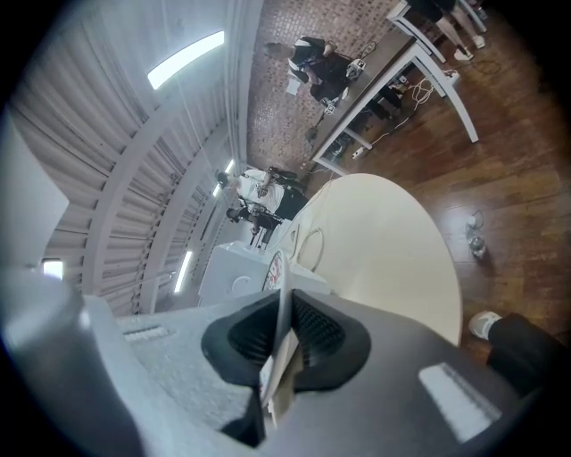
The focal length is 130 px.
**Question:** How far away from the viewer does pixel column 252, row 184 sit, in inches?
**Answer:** Roughly 61.8 in.

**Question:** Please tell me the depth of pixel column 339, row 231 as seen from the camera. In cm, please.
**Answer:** Approximately 33.4 cm.

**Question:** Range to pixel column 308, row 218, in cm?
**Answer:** The depth is 60.9 cm.

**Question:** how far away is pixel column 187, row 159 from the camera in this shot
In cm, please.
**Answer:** It's about 226.6 cm away.

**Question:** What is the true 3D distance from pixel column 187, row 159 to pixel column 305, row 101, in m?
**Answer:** That's roughly 2.626 m.

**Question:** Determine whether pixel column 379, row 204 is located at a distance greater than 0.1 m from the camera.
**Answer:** Yes

